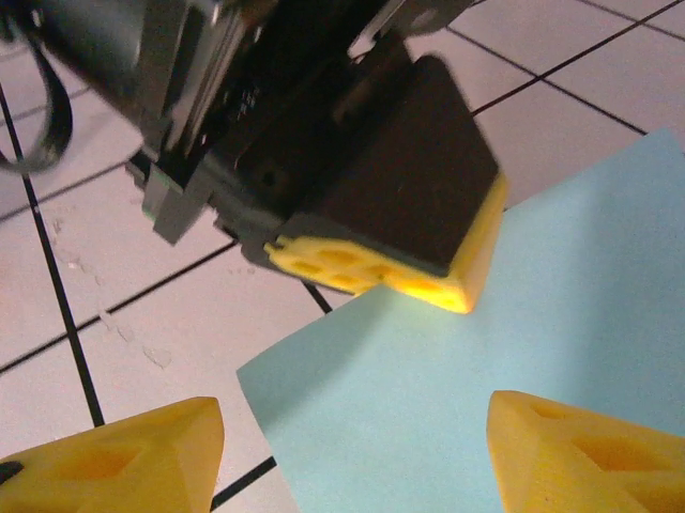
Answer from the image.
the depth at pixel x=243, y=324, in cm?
About 18 cm.

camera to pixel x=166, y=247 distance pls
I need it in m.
It's about 0.21 m away.

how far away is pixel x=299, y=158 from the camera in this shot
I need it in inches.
Somewhere near 3 in.

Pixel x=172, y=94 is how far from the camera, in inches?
Close to 3 in.

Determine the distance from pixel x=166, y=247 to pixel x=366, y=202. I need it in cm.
The distance is about 16 cm.

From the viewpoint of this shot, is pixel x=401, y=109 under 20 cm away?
Yes.

